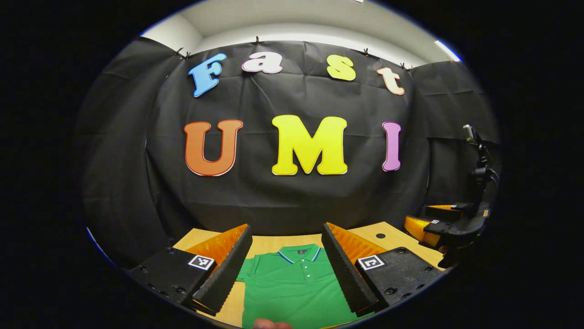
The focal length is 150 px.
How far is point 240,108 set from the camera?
597 mm

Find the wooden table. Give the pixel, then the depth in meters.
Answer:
(273, 242), 0.561 meters

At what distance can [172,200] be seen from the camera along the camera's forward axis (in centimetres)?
55.6

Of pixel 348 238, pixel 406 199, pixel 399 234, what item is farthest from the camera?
pixel 406 199

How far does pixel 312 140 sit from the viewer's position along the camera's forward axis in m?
0.604

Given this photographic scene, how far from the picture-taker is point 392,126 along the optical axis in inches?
23.89

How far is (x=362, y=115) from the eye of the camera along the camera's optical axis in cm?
62.2

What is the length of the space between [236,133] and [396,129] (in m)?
0.806

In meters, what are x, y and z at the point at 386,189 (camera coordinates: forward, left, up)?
(0.645, -0.500, -0.126)

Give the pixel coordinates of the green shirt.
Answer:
(296, 288)

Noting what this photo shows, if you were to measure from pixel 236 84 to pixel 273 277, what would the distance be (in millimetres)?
931

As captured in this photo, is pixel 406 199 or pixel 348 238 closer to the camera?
pixel 348 238

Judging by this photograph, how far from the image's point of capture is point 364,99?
62.1 centimetres

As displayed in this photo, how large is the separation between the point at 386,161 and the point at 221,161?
781mm

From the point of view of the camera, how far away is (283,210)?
2.018 feet

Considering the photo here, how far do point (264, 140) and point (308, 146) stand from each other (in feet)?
0.616

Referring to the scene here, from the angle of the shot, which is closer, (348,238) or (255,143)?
(348,238)

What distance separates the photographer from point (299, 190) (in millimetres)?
610

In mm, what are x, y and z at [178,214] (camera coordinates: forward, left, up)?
(569, 598, -276)
